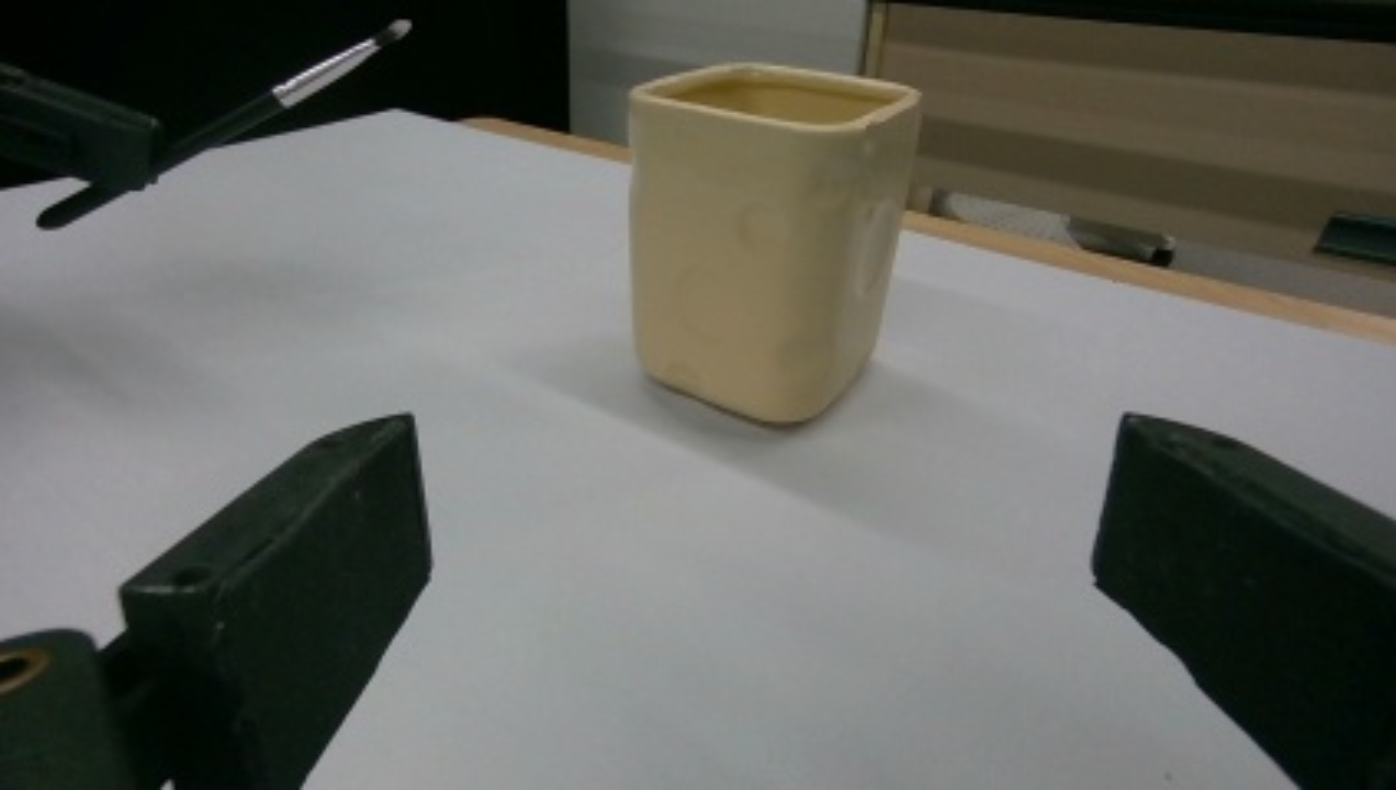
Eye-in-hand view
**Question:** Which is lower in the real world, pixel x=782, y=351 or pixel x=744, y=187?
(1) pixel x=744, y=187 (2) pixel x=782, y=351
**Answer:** 2

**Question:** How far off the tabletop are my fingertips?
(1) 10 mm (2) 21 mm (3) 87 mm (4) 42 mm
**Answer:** 3

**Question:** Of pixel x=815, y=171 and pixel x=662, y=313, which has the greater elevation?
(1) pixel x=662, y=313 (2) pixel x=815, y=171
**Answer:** 2

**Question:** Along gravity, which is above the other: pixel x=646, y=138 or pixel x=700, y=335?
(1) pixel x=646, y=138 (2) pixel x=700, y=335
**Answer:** 1

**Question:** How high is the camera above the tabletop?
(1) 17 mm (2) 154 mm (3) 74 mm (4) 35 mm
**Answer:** 2

